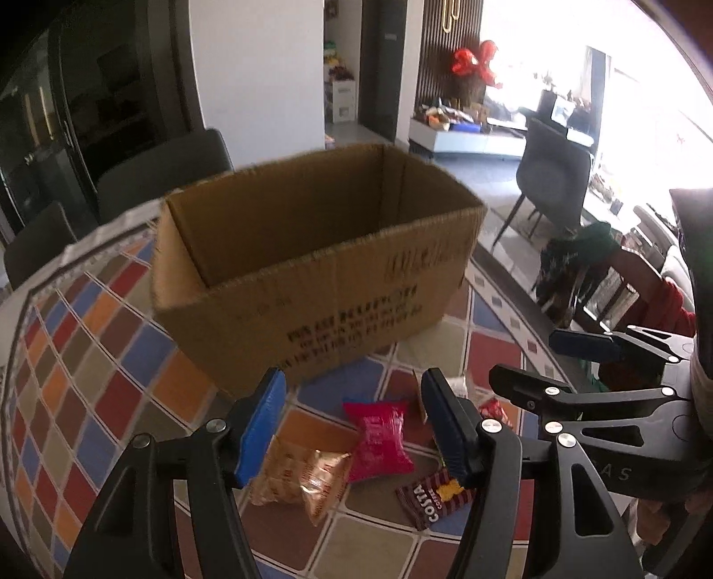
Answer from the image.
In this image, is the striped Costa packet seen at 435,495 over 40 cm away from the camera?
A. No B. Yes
A

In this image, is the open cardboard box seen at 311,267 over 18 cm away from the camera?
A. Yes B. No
B

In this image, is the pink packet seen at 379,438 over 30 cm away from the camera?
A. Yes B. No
B

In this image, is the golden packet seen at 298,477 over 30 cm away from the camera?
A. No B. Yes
A

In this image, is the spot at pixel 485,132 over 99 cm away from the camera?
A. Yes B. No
A

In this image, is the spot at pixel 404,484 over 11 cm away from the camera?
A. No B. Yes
B

